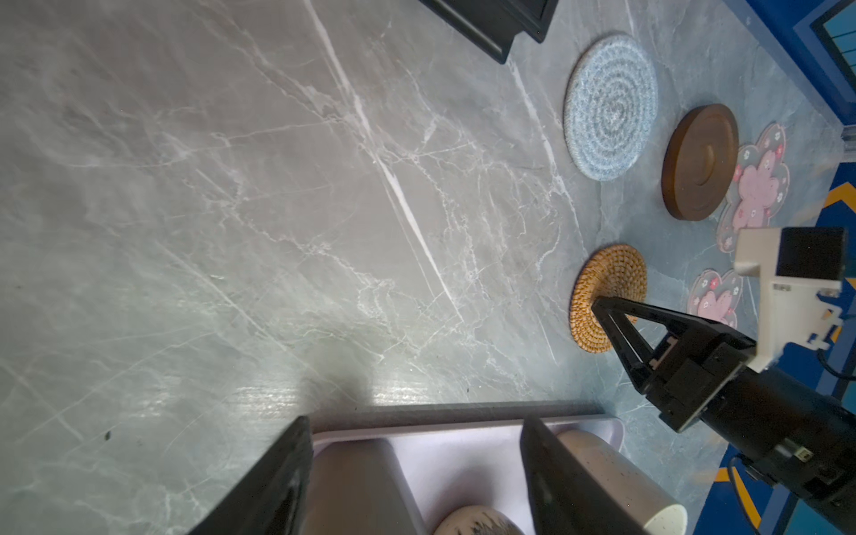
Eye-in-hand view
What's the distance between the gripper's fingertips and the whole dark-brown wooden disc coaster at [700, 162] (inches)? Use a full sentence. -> The straight-line distance between the gripper tips and the whole dark-brown wooden disc coaster at [700, 162] is 15.4 inches.
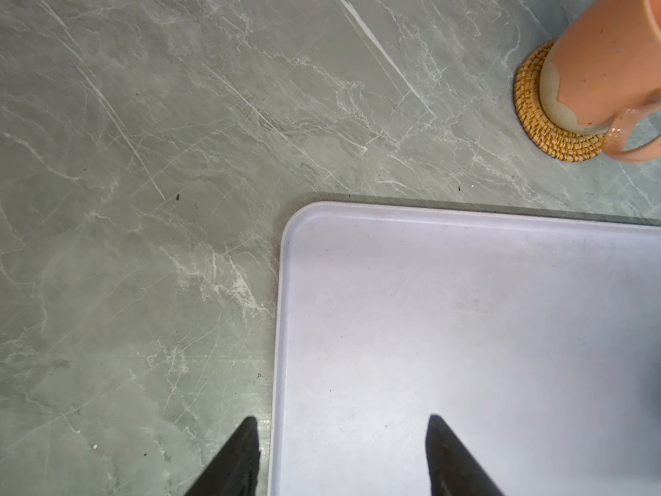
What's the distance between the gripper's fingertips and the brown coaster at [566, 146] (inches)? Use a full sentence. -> The straight-line distance between the gripper tips and the brown coaster at [566, 146] is 12.0 inches.
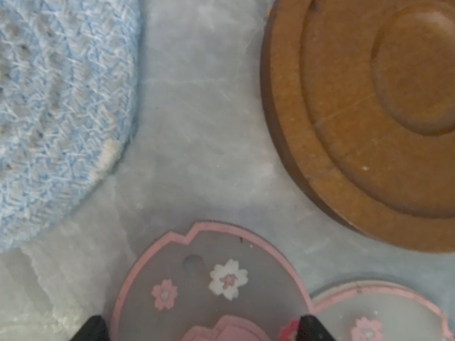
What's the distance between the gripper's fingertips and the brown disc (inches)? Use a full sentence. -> The straight-line distance between the gripper tips and the brown disc is 4.4 inches.
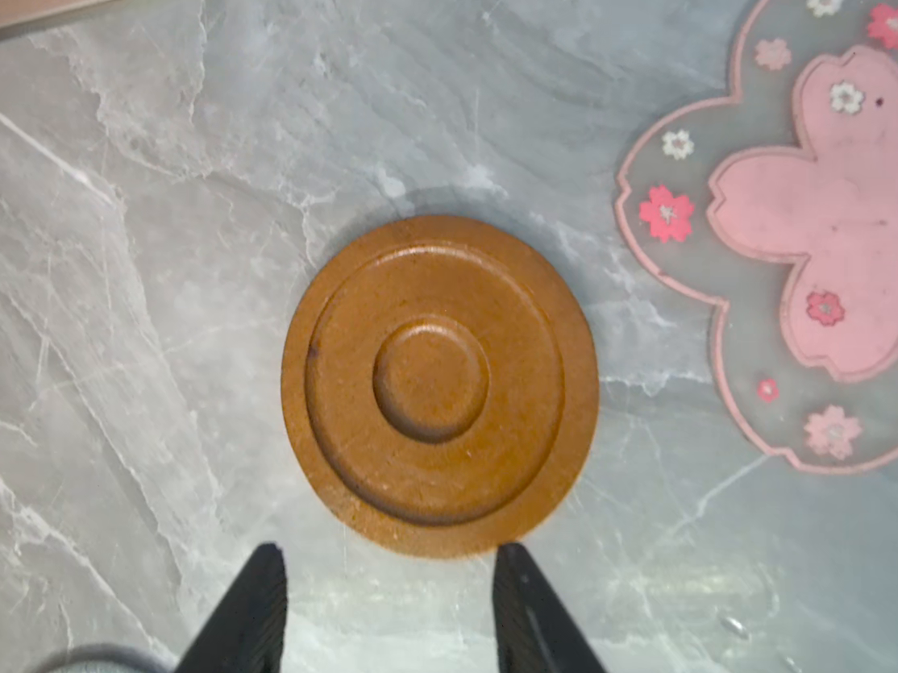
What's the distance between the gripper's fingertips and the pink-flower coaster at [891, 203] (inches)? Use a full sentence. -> The straight-line distance between the gripper tips and the pink-flower coaster at [891, 203] is 7.6 inches.
